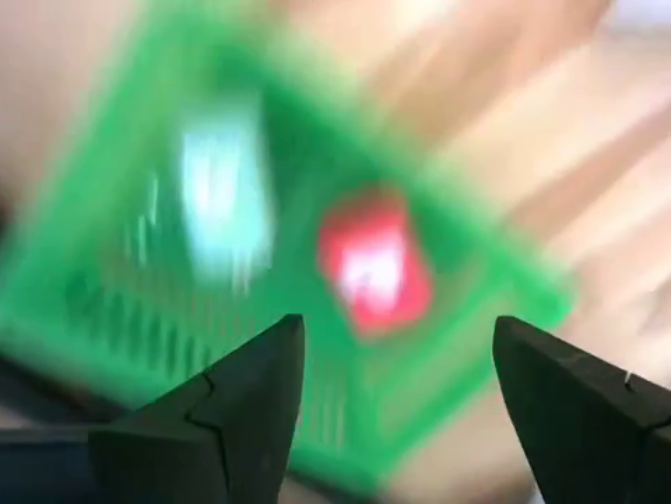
The remaining forward travel before the fingers are even with the red block seen at (373,266) is 9.2 centimeters.
The lateral offset of the red block seen at (373,266) from the gripper fingertips is 0.4 centimeters left.
